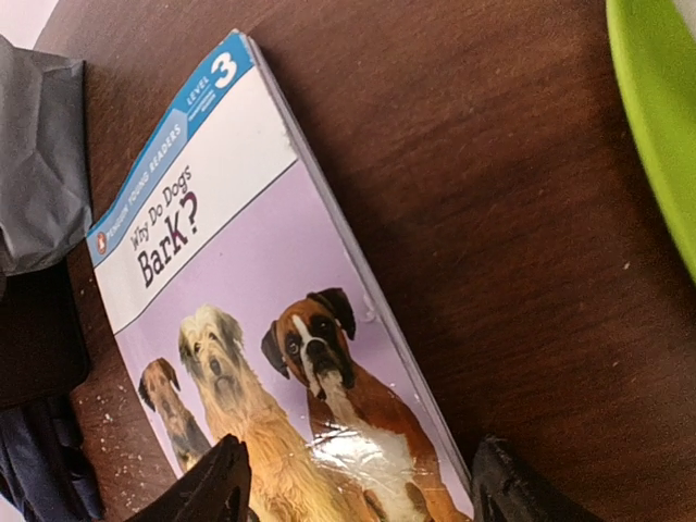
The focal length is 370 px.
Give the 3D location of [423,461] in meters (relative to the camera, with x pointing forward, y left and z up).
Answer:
(0.089, -0.019, -0.055)

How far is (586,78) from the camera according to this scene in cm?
7.3

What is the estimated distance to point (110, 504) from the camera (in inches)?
9.52

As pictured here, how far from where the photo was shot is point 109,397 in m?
0.201

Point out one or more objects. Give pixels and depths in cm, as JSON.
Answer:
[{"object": "grey zipped pouch", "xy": [38, 163], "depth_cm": 16.3}, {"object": "green bowl", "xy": [658, 109], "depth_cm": 5.4}]

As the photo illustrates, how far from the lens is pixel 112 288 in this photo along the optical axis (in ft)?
0.550

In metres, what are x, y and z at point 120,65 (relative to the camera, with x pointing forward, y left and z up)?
(0.179, 0.148, 0.122)

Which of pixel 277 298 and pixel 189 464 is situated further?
pixel 189 464

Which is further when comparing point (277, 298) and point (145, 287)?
point (145, 287)

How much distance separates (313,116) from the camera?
0.112 metres

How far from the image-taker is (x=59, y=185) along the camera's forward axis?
0.575 feet

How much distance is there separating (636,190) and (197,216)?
0.452 feet

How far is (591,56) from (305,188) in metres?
0.088

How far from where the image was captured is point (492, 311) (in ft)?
0.293

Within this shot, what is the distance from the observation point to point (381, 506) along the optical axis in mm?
95

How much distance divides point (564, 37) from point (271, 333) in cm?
12.1

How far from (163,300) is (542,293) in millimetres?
140

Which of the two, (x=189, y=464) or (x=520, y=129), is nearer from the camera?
(x=520, y=129)
